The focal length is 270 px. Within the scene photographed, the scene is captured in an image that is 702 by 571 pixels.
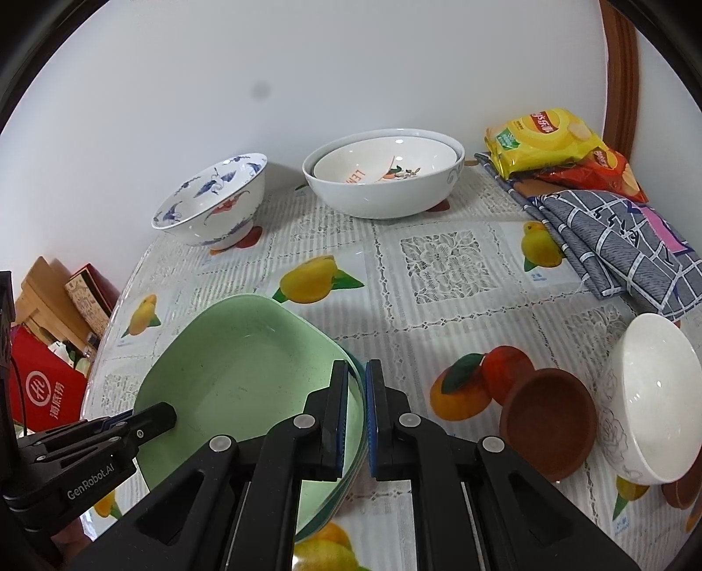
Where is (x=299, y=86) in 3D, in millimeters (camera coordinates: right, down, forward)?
(-83, -307, 295)

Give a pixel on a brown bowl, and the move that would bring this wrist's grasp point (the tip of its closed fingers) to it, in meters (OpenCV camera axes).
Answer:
(549,435), offset (0.121, 0.050, -0.006)

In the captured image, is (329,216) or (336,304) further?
(329,216)

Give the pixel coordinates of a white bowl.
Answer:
(650, 400)

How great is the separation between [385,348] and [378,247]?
0.109 metres

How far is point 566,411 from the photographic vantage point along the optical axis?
0.123 m

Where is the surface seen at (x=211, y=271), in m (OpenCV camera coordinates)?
(-0.182, -0.035, 0.303)

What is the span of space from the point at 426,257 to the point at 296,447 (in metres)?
0.217

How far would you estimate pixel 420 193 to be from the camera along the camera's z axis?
0.245 meters

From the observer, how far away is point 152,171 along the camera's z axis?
34.1 cm

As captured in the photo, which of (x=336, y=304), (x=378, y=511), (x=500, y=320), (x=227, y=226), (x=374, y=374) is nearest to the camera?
(x=374, y=374)

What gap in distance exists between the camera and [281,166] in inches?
15.21

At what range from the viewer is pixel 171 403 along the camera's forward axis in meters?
0.148

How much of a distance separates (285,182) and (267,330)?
32.6 centimetres

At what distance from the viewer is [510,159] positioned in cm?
28.5

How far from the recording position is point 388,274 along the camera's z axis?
0.806ft

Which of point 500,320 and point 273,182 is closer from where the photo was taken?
point 500,320

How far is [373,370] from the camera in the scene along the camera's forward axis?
107 millimetres

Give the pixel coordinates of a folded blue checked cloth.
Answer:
(614,246)

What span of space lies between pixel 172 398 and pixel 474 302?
0.246 metres
